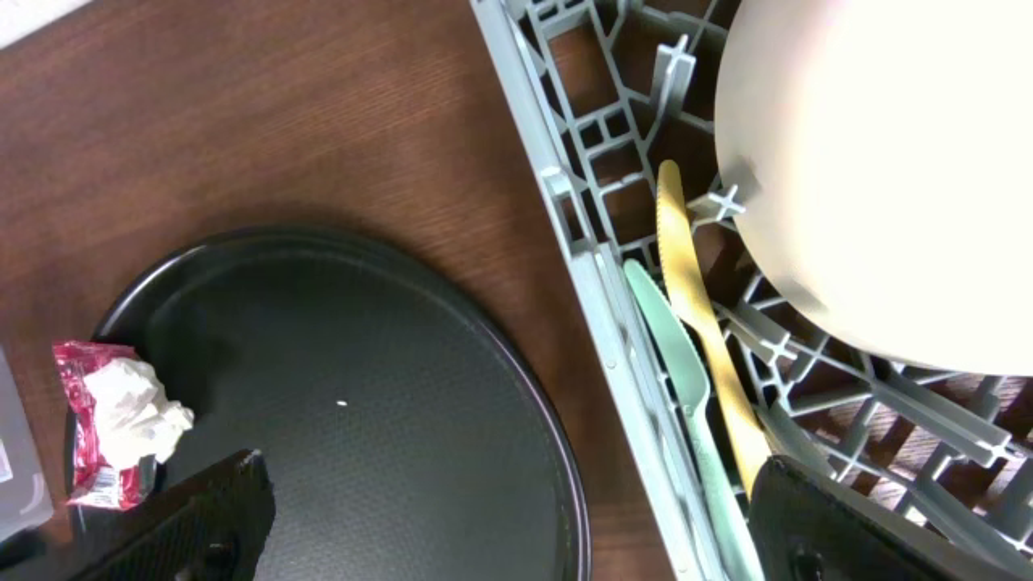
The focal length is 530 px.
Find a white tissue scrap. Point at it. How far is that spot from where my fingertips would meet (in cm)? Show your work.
Where the fingertips would meet: pixel (511, 481), depth ≈ 9.5 cm
White tissue scrap: pixel (141, 422), depth ≈ 32.7 cm
Ahead = object depth - fingertip depth = 32.7 - 9.5 = 23.2 cm
Right of the fingertips ≈ -23.4 cm
Down from the fingertips ≈ 4.9 cm
Straight-line distance = √(ahead² + right² + down²) = √(23.2² + (-23.4)² + 4.9²) = 33.3 cm
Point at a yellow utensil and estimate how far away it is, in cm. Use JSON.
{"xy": [680, 265], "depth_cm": 24.7}
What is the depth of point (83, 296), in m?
0.373
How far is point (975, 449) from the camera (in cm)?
17.6
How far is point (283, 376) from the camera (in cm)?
33.4
